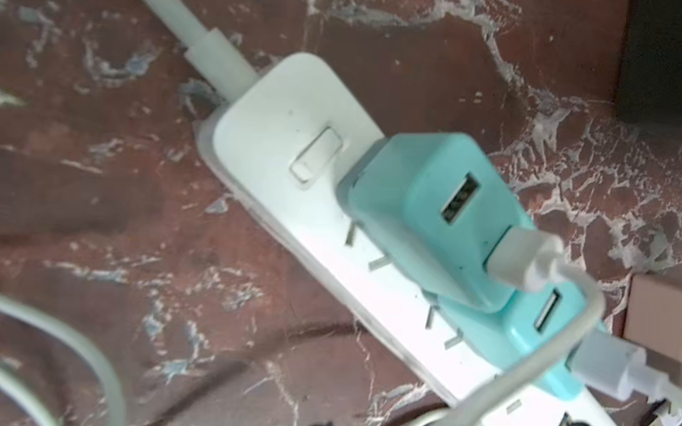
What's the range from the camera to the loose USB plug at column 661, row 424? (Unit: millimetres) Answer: about 250 mm
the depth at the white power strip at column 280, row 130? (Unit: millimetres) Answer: about 141 mm
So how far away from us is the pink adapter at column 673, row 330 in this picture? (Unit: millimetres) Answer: about 208 mm
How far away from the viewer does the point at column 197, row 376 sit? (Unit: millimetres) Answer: about 173 mm
